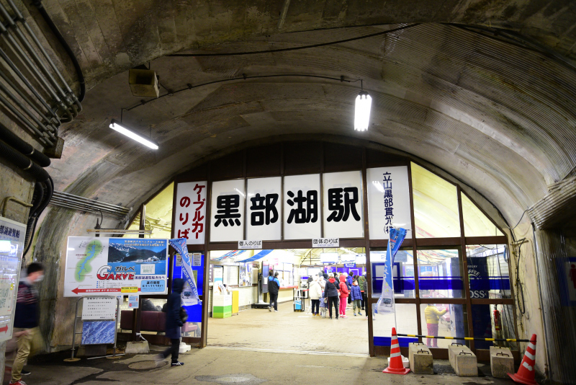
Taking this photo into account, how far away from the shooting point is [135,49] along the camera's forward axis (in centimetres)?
396

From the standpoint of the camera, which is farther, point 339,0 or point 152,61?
point 152,61

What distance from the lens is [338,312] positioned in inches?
548

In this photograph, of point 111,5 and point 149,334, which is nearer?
point 111,5

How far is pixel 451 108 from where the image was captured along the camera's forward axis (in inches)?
223

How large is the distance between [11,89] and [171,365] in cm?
561

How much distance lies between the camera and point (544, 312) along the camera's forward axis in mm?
6047

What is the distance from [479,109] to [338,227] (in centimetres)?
422

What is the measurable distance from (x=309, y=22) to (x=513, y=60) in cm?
212

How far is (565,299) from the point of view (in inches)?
225

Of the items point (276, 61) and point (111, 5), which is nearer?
point (111, 5)

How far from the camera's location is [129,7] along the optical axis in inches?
144

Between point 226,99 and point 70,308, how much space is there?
5.86 meters

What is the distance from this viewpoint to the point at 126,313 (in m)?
9.34

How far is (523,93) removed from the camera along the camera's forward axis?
435 cm

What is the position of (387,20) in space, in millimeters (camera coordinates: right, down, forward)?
(981, -1701, 3924)

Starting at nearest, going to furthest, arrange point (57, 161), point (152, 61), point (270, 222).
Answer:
point (152, 61), point (57, 161), point (270, 222)

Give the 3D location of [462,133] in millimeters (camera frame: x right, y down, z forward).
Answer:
(2742, -921, 6219)

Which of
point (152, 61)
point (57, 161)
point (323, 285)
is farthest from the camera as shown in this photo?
point (323, 285)

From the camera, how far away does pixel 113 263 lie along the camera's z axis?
831 centimetres

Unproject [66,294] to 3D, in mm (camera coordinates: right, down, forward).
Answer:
(-4444, 2045, 7949)

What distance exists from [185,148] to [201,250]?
7.96ft

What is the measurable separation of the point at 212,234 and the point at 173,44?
19.6ft
